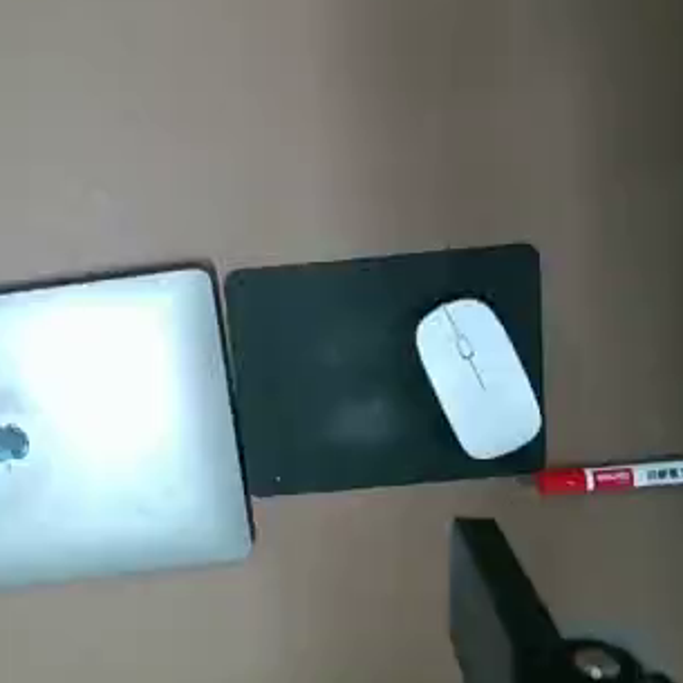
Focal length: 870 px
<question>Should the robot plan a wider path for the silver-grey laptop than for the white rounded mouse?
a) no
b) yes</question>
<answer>b) yes</answer>
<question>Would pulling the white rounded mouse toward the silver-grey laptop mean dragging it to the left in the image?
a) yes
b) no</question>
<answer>a) yes</answer>
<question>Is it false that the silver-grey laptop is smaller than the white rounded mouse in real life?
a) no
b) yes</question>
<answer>b) yes</answer>
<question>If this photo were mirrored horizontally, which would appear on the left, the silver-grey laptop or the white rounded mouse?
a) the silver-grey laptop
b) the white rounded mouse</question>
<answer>b) the white rounded mouse</answer>
